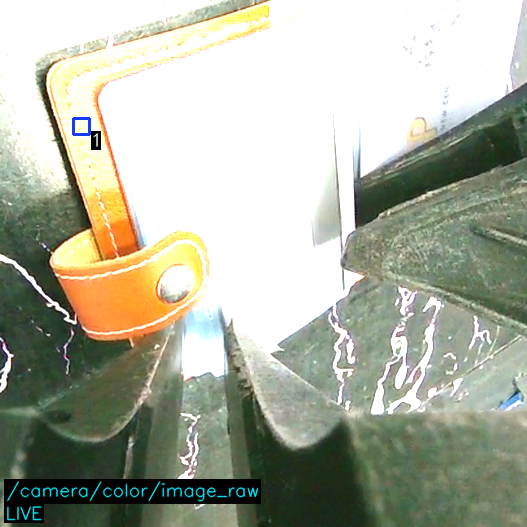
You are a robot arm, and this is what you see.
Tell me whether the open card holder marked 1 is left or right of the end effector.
Left.
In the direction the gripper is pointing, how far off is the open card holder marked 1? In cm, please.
About 1.3 cm.
